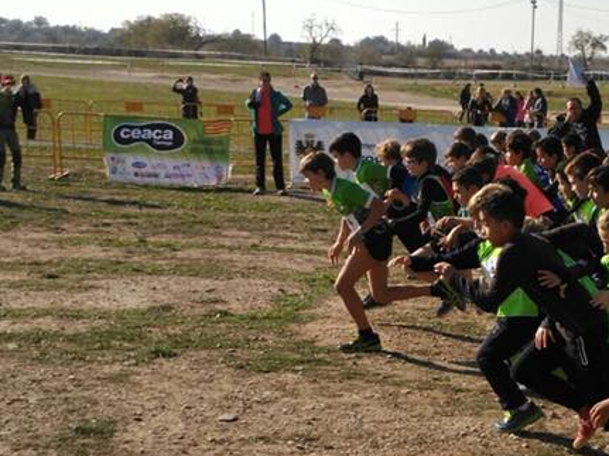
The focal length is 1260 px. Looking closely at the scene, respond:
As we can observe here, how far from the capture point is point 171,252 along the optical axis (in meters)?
16.4

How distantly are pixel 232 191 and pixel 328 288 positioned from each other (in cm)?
967

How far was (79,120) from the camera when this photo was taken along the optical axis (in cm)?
3623

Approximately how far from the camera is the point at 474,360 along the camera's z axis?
10.7m

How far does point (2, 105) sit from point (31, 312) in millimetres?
10772

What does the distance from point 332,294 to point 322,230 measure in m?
4.98

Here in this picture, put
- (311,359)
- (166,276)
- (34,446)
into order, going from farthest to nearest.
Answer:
(166,276) > (311,359) > (34,446)

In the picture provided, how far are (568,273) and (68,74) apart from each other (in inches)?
2648

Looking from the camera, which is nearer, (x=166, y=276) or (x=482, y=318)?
(x=482, y=318)

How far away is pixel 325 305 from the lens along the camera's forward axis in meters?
13.1

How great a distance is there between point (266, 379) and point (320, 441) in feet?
5.57

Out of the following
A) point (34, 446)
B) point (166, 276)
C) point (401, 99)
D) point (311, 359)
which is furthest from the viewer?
point (401, 99)

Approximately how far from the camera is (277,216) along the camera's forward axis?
20063 mm

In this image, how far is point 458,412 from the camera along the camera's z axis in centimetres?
906

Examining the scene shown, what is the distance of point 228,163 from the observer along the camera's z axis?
24185 millimetres

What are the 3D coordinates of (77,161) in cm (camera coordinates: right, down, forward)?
(-500, -145, 2827)

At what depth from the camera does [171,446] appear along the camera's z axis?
8.19 metres

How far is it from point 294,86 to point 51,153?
38032mm

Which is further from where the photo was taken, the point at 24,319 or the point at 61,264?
the point at 61,264

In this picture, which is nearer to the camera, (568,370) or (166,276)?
(568,370)

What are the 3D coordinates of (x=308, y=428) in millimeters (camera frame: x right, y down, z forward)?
(28, 1385, 8629)

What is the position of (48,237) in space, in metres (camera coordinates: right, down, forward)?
(-3.48, 0.15, 17.44)

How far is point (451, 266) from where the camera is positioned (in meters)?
9.39
